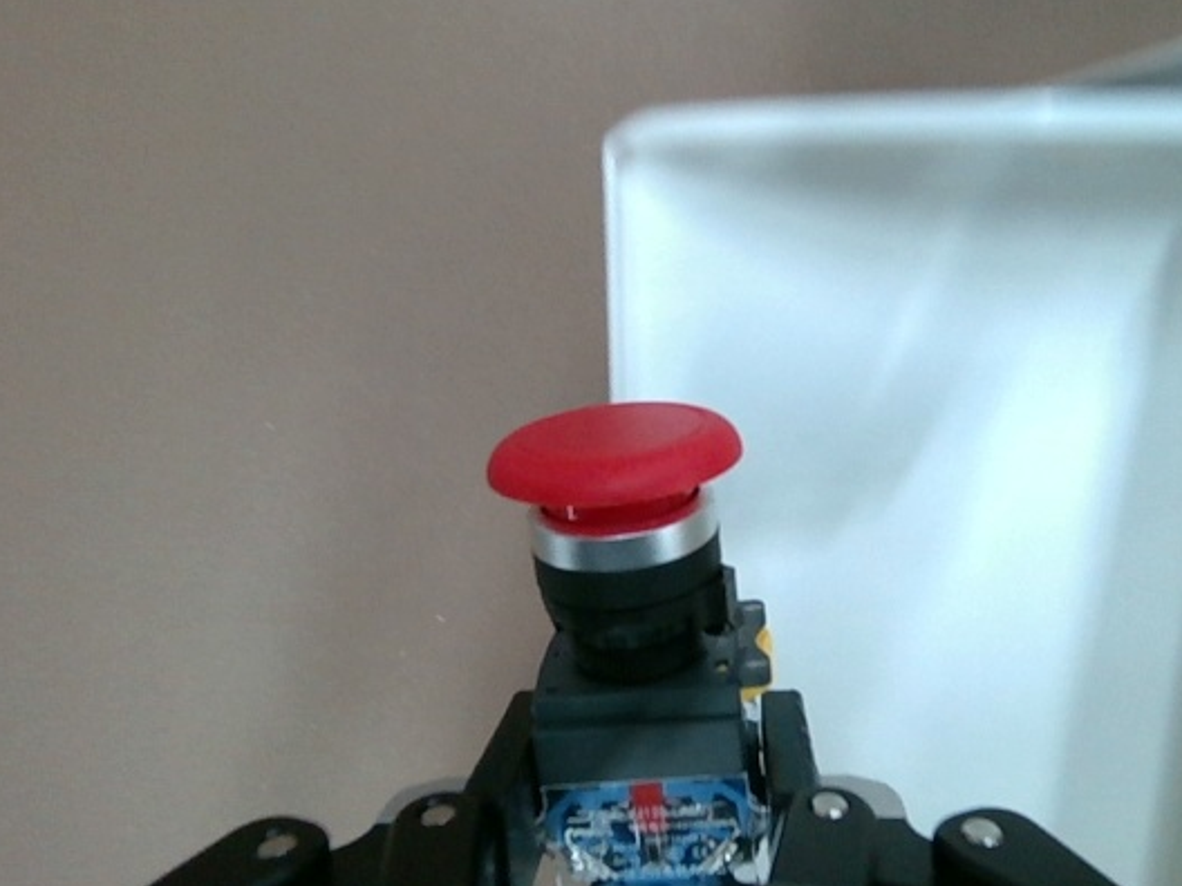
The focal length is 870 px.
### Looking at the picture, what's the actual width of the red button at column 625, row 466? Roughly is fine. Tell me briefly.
The red button at column 625, row 466 measures 4 centimeters across.

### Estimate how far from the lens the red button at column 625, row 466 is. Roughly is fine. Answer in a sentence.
Relative to the camera, the red button at column 625, row 466 sits at a depth of 13 centimeters.

